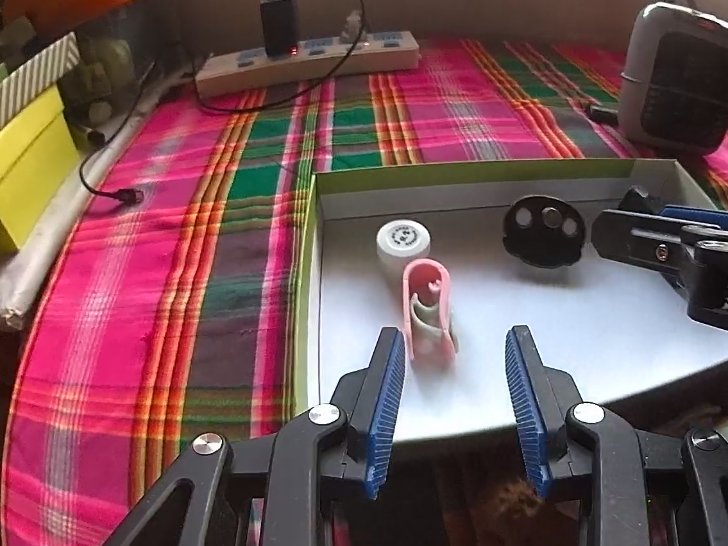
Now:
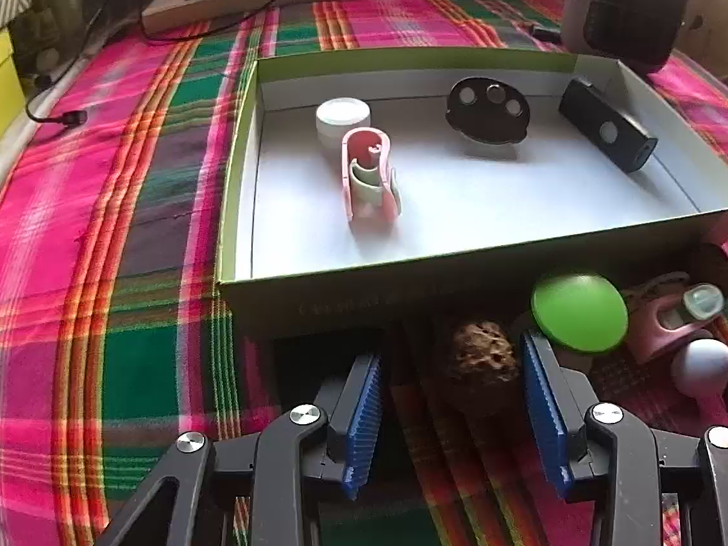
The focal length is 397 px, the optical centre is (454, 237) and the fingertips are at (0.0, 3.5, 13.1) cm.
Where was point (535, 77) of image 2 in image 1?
[592, 184]
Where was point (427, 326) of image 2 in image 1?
[477, 464]
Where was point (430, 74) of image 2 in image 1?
[487, 187]
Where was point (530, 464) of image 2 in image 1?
out of view
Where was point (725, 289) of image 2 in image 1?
out of view
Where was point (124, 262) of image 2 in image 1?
[193, 373]
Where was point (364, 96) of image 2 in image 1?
[422, 210]
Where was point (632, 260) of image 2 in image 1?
[670, 394]
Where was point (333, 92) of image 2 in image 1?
[393, 206]
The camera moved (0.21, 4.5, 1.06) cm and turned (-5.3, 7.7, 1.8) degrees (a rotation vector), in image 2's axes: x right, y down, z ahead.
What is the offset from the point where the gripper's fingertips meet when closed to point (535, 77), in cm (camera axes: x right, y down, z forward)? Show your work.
Same point in image 1: (592, 184)
Lens distortion: too large to triangulate
Depth by eye ≈ 24.3 cm
Right of the camera ≈ 5.4 cm
Down from the camera ≈ -10.6 cm
Offset = (right, down, depth) - fingertips = (5.4, -10.6, 24.3) - (0.0, 3.5, 13.1) = (5.4, -14.1, 11.2) cm
Between the fingers? no
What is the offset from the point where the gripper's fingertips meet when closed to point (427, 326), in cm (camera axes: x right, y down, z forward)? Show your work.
Same point in image 1: (477, 464)
Lens distortion: too large to triangulate
Depth by eye ≈ 13.9 cm
Right of the camera = (x - centre x) · depth / focal length = (427 - 454) · 13.9 / 397 = -0.9 cm
Down from the camera = (y - centre y) · depth / focal length = (326 - 237) · 13.9 / 397 = 3.1 cm
Offset = (right, down, depth) - fingertips = (-0.9, 3.1, 13.9) - (0.0, 3.5, 13.1) = (-0.9, -0.4, 0.8) cm
Between the fingers? maybe
